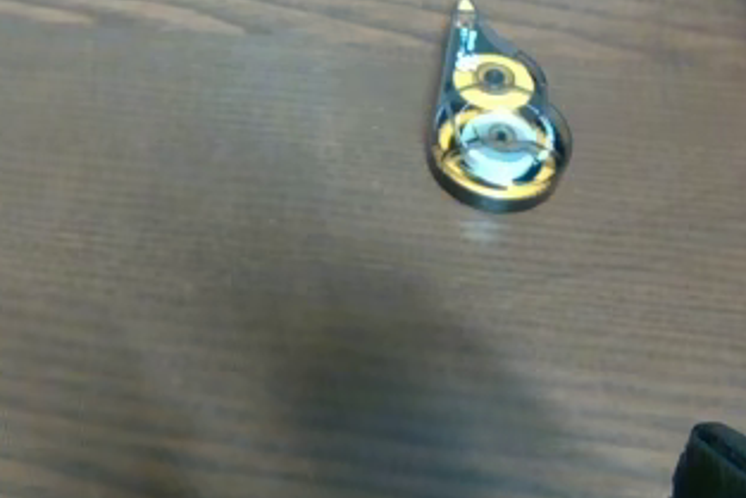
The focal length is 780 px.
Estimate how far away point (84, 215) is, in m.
0.25
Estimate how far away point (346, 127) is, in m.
0.28
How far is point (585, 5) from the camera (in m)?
0.32
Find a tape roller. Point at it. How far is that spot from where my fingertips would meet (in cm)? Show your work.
Where the fingertips would meet: pixel (306, 466), depth ≈ 9.5 cm
Tape roller: pixel (501, 139), depth ≈ 25.8 cm
Forward = object depth - fingertip depth = 25.8 - 9.5 = 16.3 cm
Right of the fingertips ≈ 6.3 cm
Down from the fingertips ≈ -5.1 cm
Total distance = √(forward² + right² + down²) = √(16.3² + 6.3² + (-5.1)²) = 18.2 cm
